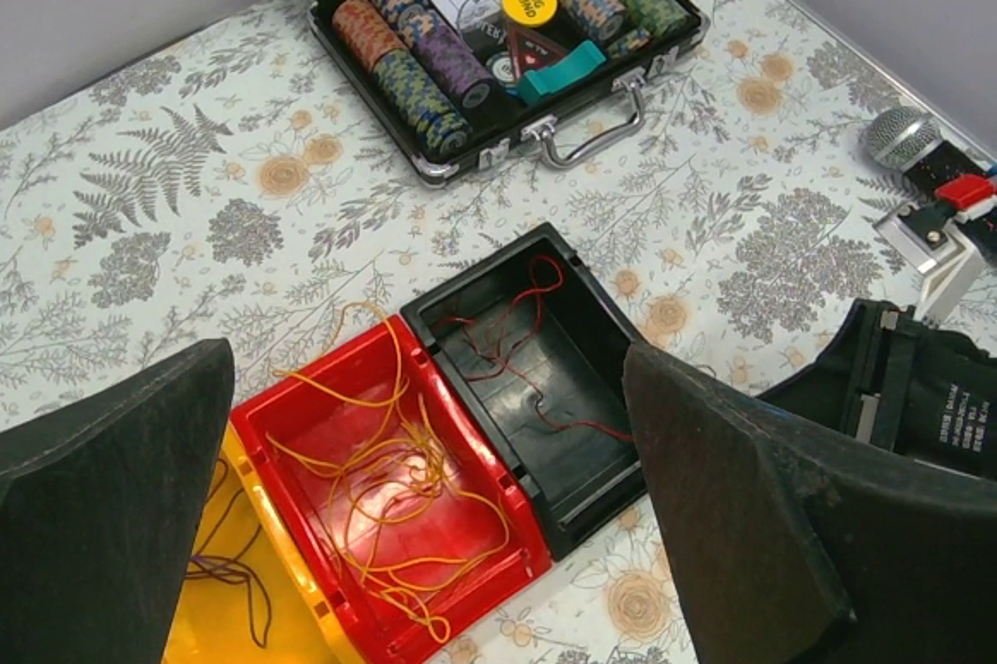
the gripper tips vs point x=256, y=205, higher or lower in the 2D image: lower
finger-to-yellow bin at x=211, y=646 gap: 36.6 cm
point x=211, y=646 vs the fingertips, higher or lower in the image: lower
